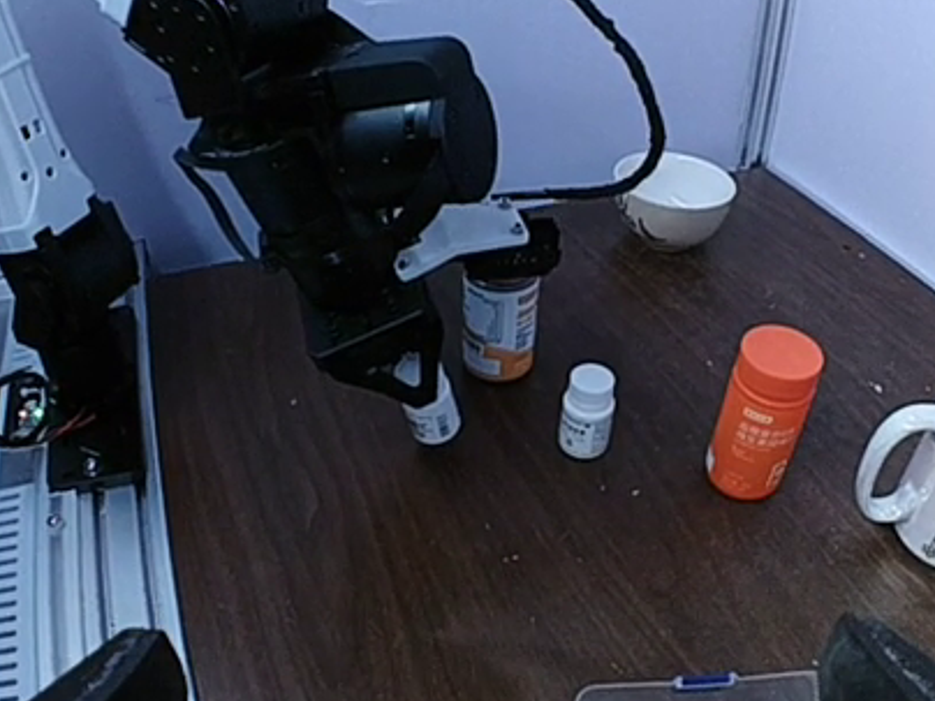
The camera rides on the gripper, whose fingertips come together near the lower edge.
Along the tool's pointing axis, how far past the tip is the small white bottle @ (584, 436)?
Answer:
34.9 cm
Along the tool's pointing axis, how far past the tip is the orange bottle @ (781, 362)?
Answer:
31.1 cm
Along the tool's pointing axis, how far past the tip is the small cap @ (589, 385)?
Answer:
35.1 cm
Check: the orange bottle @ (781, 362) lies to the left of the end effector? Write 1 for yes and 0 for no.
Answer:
0
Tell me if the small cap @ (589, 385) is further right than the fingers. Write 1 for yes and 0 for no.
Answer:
1
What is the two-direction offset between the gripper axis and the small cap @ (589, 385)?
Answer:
5.9 cm to the right, 17.8 cm down
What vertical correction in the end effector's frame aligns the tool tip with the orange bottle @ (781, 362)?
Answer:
13.9 cm down
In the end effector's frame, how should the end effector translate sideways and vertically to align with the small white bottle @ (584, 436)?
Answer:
5.8 cm to the right, 21.6 cm down
